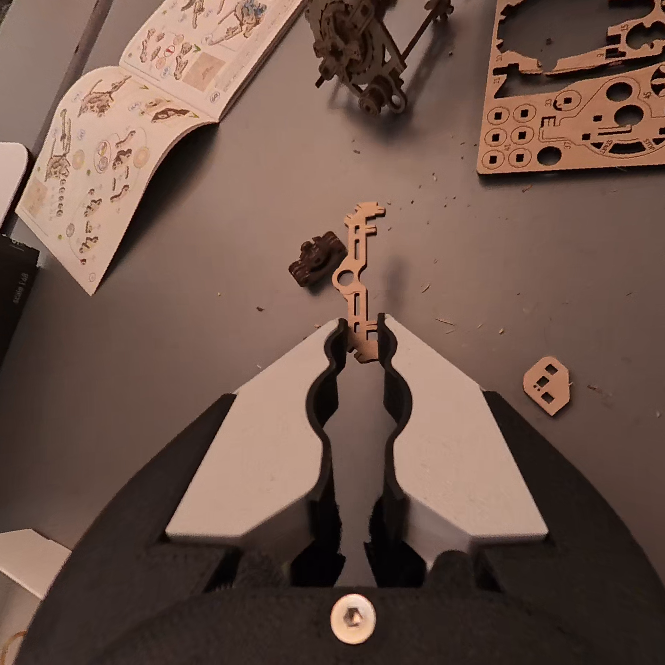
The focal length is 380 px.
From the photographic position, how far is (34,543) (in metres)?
0.226

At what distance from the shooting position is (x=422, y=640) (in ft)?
0.147

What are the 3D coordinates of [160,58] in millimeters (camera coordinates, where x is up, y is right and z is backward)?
(209, -128, -322)

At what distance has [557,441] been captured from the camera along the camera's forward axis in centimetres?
14.3

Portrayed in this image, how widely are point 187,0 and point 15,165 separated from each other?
0.201 m

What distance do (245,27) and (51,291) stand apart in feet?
0.778

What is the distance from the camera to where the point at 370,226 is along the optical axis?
170mm

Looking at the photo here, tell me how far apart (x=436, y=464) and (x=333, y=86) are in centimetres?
24.9

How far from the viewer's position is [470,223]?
185mm

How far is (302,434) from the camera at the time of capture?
3.28 inches

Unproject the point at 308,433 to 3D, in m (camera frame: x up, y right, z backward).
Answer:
(-0.023, -0.004, -0.083)

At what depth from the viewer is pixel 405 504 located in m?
0.067

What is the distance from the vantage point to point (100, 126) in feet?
0.994

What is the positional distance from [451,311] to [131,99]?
0.929 feet

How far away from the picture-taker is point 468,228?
0.604 ft

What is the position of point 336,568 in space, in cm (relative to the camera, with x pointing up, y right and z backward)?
(-10.7, 0.3, -16.5)
